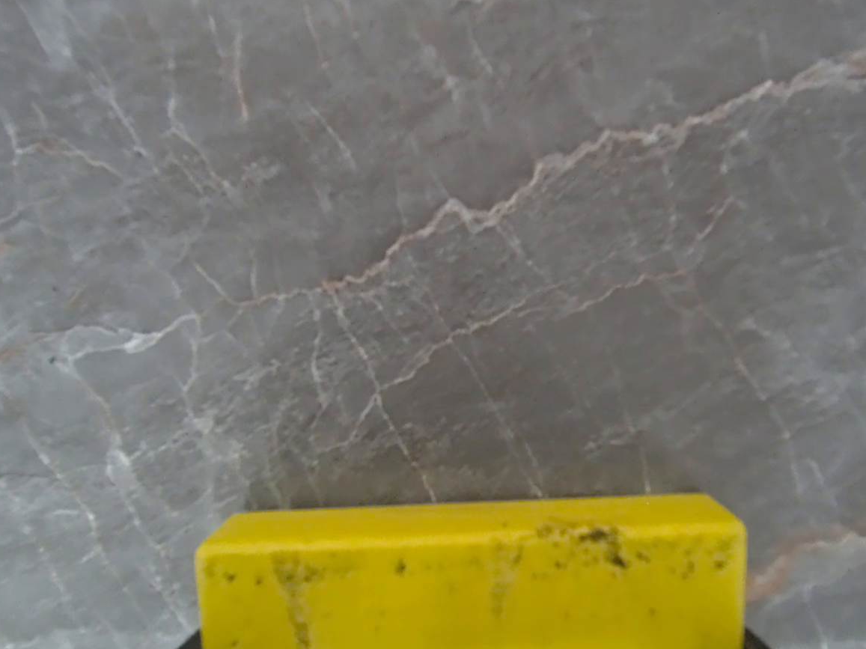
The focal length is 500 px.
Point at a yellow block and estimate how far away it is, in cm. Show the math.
Position in the image: (484, 606)
Opposite edges: (201, 620), (744, 595)
Span in the image = √((744 − 201)² + (620 − 595)²) = 544 px
Real span ≈ 7.9 cm
Depth = focal length × real span / span in the image = 500 × 7.9 / 544 = 7.3 cm
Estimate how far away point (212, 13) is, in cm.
8.6
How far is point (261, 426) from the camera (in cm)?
9.4
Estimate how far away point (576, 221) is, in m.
0.091
